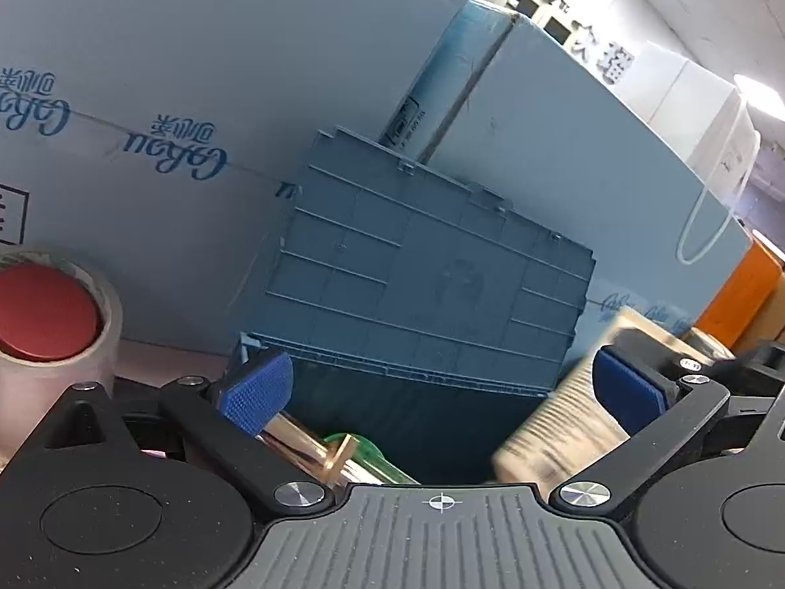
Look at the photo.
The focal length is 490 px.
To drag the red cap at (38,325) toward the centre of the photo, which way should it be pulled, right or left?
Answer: Right
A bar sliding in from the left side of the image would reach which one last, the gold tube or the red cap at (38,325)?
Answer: The gold tube
